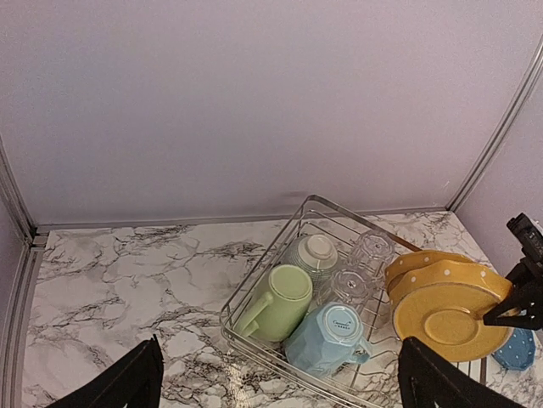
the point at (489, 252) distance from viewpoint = 0.723 meters
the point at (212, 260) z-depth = 0.505 meters
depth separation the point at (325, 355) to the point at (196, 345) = 0.067 meters
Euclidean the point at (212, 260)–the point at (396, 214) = 0.508 meters
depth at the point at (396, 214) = 0.738 meters
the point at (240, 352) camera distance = 0.391 meters
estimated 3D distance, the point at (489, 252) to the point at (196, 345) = 0.858 meters
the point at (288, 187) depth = 0.595 meters
